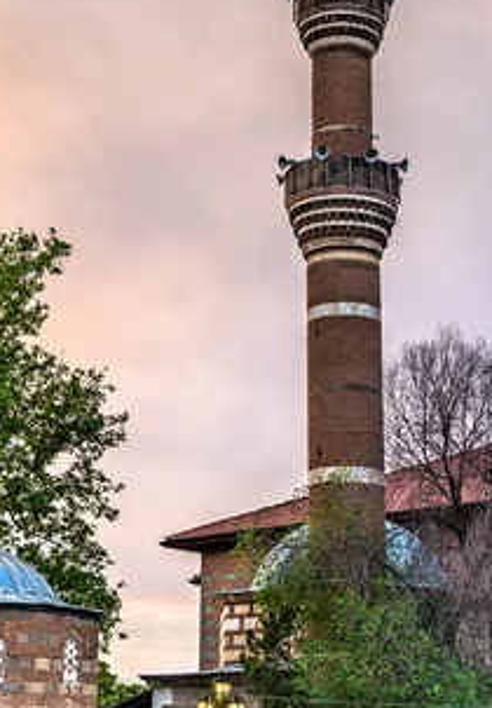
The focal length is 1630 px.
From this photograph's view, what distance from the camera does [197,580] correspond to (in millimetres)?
43608

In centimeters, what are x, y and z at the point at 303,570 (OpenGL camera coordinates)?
(100, -375, -2869)

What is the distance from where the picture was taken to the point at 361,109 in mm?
33648

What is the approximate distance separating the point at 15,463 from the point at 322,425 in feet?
20.1

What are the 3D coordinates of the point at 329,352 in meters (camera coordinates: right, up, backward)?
(1.62, 0.03, -31.78)

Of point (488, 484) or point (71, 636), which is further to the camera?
point (488, 484)

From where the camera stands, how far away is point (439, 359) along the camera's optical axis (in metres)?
31.7

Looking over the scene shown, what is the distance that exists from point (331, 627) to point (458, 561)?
9.82 ft

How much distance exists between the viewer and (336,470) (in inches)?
1218

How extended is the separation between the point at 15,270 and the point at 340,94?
25.2ft

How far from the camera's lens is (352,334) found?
104 ft

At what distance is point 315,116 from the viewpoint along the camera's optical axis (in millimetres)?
33901

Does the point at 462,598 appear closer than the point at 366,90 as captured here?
Yes

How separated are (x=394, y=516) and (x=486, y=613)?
293 inches

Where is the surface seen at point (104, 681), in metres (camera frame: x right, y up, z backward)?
(-3.45, -7.93, -40.40)

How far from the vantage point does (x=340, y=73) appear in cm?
3365

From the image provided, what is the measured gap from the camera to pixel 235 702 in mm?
27319

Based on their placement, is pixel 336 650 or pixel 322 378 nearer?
pixel 336 650

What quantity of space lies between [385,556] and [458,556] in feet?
4.25

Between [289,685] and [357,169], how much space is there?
1066cm

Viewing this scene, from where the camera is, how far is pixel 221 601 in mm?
34800
